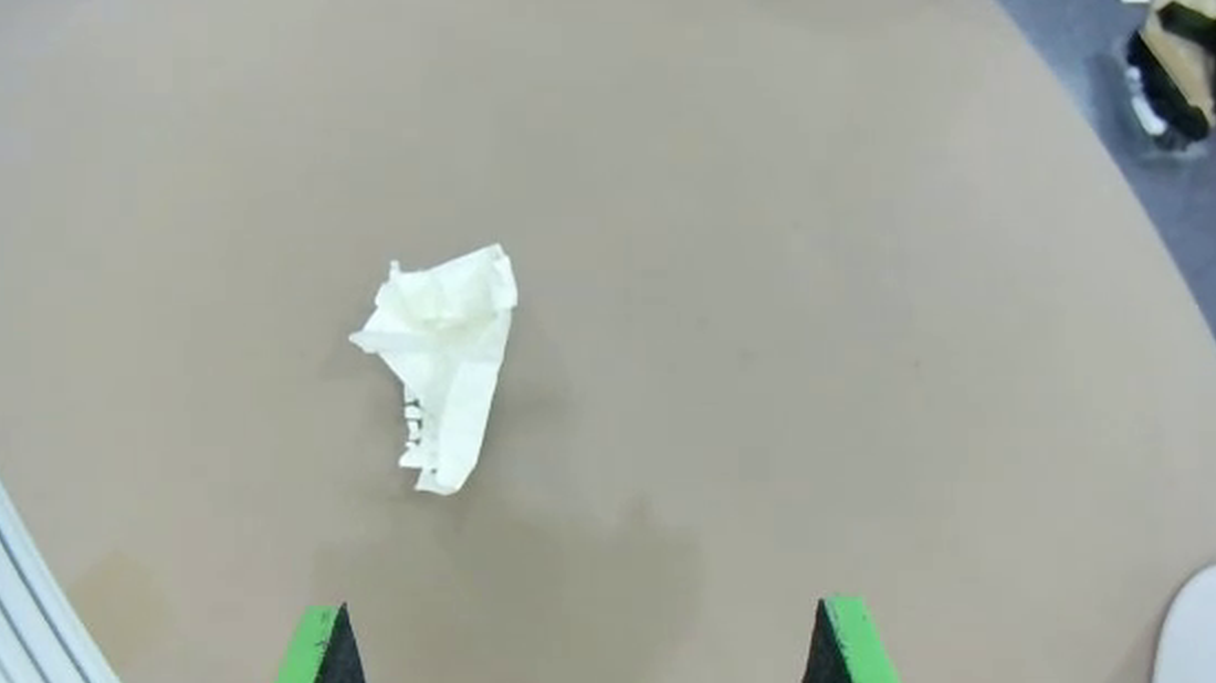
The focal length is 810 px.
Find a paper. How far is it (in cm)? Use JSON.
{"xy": [443, 319], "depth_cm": 31.3}
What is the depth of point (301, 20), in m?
0.34
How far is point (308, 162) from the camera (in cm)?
33.8
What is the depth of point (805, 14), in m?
0.38
